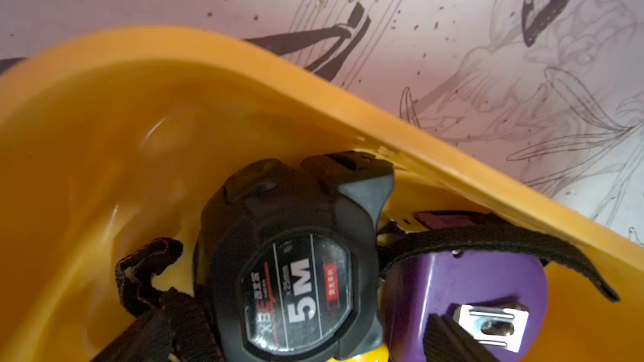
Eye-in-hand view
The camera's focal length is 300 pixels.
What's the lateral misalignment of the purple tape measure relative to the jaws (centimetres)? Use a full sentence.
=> The lateral offset of the purple tape measure from the gripper fingertips is 7.2 centimetres to the right.
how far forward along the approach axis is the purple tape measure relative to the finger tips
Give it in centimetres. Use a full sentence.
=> The approach depth from the fingertips to the purple tape measure is about 2.3 centimetres.
